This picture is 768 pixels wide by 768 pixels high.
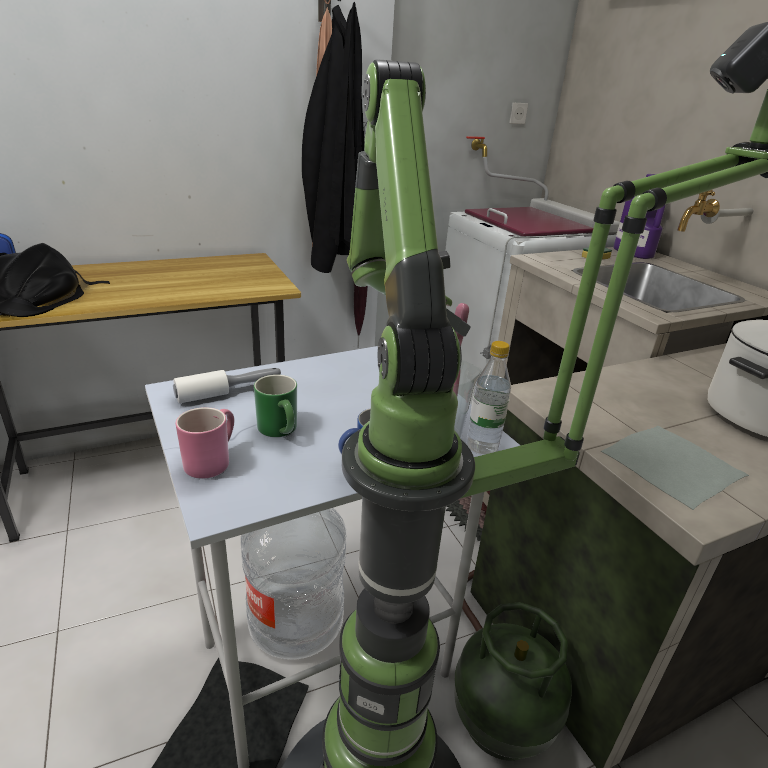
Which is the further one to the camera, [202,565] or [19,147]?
[19,147]

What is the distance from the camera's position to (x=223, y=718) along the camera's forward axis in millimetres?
1313

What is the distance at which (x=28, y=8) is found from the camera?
4.997 ft

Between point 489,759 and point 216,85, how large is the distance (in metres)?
2.063

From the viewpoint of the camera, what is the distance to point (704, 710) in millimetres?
1387

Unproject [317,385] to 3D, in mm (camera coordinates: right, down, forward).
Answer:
(-148, 3, 1230)

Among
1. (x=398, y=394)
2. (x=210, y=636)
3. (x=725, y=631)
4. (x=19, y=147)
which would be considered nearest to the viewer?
(x=398, y=394)

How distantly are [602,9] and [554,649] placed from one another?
2.372 metres

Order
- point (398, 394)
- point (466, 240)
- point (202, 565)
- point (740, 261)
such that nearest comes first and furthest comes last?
point (398, 394), point (202, 565), point (740, 261), point (466, 240)

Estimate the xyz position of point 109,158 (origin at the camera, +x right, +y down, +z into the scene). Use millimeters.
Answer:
(-876, -719, 1765)

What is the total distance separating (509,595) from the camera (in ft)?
4.888

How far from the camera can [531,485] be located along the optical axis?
132.5cm

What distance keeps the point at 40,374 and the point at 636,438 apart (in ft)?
6.389

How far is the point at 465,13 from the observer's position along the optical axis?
215.3 centimetres

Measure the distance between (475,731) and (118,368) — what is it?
1.699 meters

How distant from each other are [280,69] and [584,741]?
2133mm

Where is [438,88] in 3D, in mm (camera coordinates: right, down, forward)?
(221, -1199, 2246)

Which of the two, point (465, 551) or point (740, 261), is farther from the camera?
point (740, 261)

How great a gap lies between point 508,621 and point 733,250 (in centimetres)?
145.7

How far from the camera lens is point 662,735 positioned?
4.366 ft

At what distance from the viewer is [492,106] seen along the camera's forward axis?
2381 mm

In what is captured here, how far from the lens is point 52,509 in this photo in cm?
188.7

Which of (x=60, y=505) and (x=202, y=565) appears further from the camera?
(x=60, y=505)
